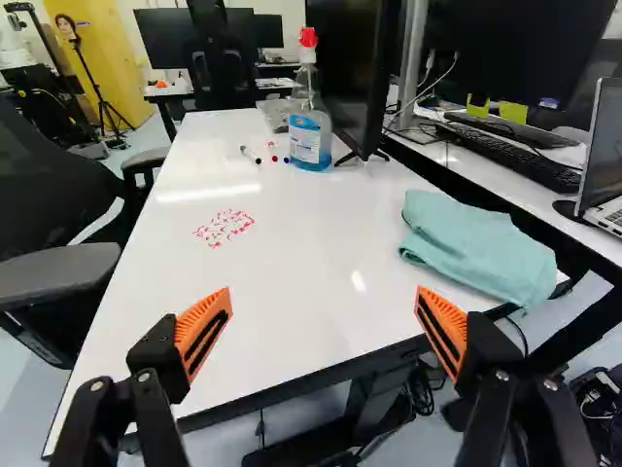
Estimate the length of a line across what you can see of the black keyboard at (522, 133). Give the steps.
True size ≈ 41.1 cm
Edges: (452, 112), (564, 146)
Size in the image = sqrt((564 - 452)^2 + (146 - 112)^2) = 117 px
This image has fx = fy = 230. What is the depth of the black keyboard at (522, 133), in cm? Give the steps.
Distance from the camera = focal length * true size / size in the image = 230 * 41.1 / 117 = 80.8 cm
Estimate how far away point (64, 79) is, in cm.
263.8
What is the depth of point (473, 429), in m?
0.085
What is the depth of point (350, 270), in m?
0.325
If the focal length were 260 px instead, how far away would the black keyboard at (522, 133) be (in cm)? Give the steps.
Distance from the camera = focal length * true size / size in the image = 260 * 41.1 / 117 = 91.3 cm
